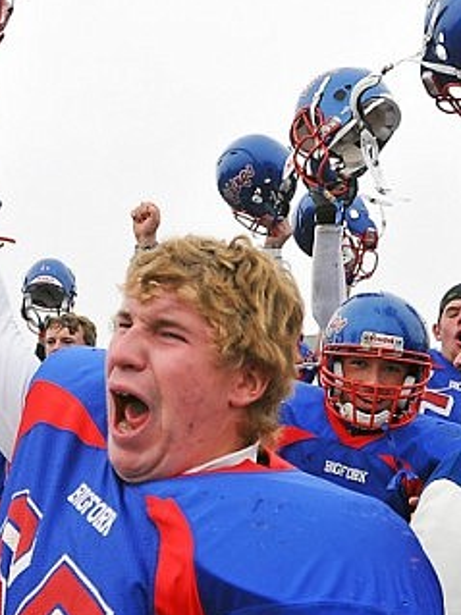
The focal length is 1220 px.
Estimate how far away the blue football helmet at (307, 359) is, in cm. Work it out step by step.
Endpoints: (307, 336), (303, 382)
Physical span: about 26.2 cm
Span in pixels = sqrt((307 - 303)^2 + (382 - 336)^2) = 46 px
Distance from the camera = focal length * physical span / span in pixels = 1220 * 26.2 / 46 = 694.9 cm
